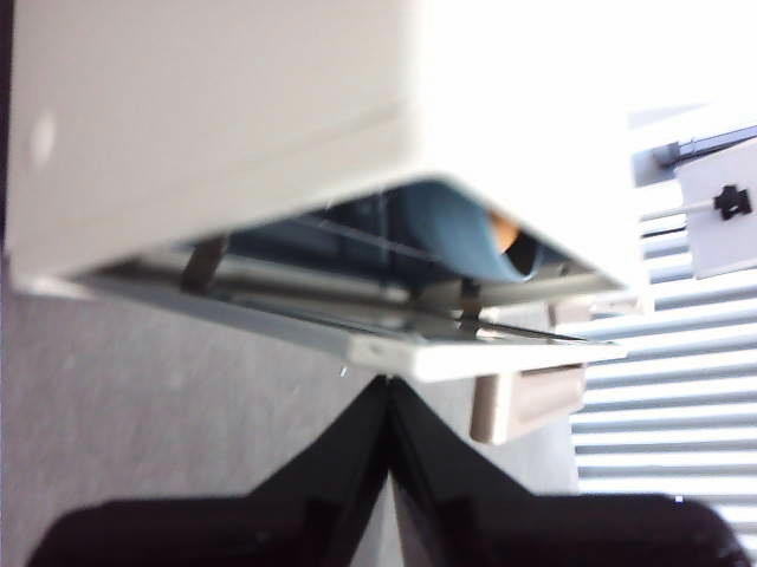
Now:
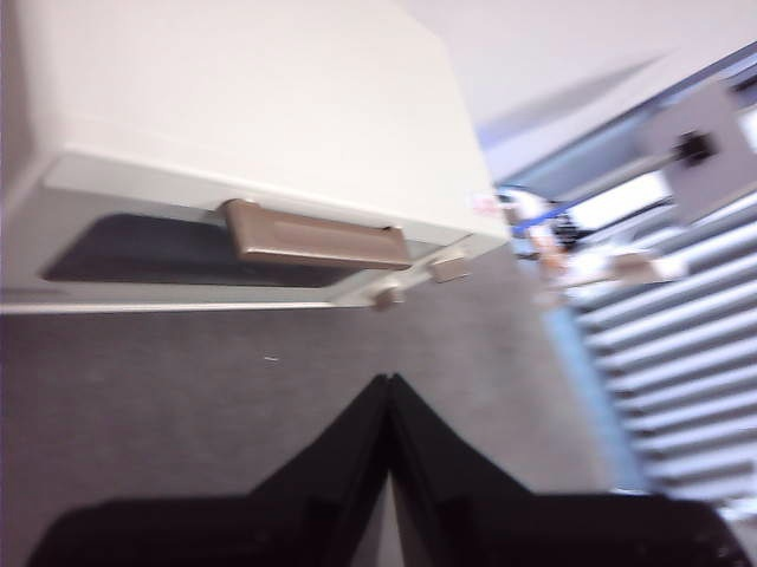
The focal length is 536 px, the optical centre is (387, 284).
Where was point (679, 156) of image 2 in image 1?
[711, 207]
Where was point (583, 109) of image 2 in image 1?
[632, 138]
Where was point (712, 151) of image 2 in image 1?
[745, 211]
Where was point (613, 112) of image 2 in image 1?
[655, 148]
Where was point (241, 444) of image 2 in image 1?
hidden
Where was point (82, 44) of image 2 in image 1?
out of view
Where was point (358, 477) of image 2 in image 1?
on the gripper
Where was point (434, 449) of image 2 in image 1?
on the gripper
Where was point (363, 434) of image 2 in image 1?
on the gripper
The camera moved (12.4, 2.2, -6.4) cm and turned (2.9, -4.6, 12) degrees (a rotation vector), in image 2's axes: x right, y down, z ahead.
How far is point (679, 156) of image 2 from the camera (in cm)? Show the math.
In image 1: (711, 207)
Lens distortion: small
Without the rotation = (711, 207) rotated by (-2.9, 4.6, -12) degrees = (747, 158)
Parallax in x = 747 − 679 = 68 px
Pixels from centre = 747 − 387 = 360 px
Depth = (focal length × move right − pixels from centre × move ahead) / parallax = (536 × 12.4 − 360 × (-6.4)) / 68 = (6646.4 − (-2304)) / 68 = 8950.4 / 68 = 131.6 cm
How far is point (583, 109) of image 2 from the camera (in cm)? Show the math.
In image 1: (632, 138)
Lens distortion: small
Without the rotation = (632, 138) rotated by (-2.9, 4.6, -12) degrees = (647, 108)
Parallax in x = 647 − 583 = 64 px
Pixels from centre = 647 − 387 = 260 px
Depth = (focal length × move right − pixels from centre × move ahead) / parallax = (536 × 12.4 − 260 × (-6.4)) / 64 = (6646.4 − (-1664)) / 64 = 8310.4 / 64 = 129.8 cm
